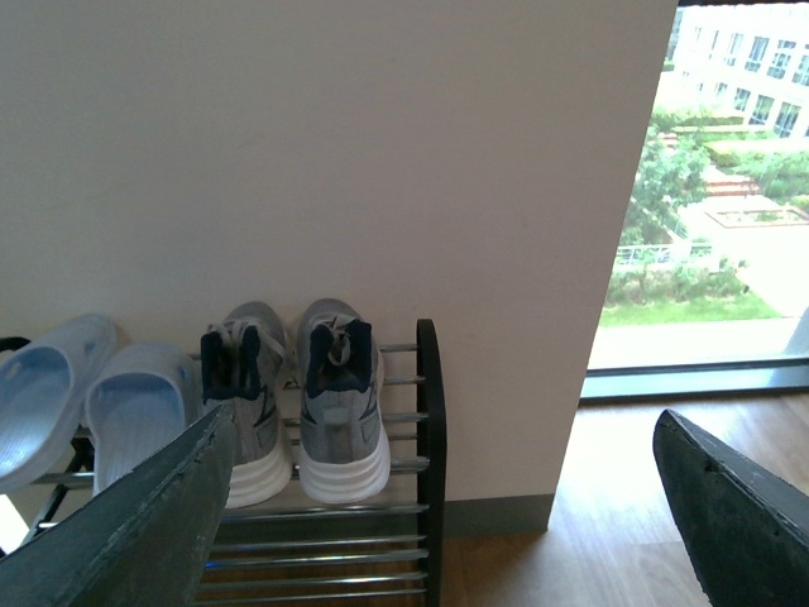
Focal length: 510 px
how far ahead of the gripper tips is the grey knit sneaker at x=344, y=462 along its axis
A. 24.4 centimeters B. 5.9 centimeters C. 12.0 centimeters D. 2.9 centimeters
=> A. 24.4 centimeters
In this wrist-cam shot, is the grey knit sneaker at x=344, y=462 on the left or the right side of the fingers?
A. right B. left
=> B. left
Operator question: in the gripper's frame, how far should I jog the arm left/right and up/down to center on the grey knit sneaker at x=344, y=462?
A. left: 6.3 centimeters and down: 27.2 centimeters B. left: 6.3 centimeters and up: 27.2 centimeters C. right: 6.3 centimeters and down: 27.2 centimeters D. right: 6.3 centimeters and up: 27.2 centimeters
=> A. left: 6.3 centimeters and down: 27.2 centimeters
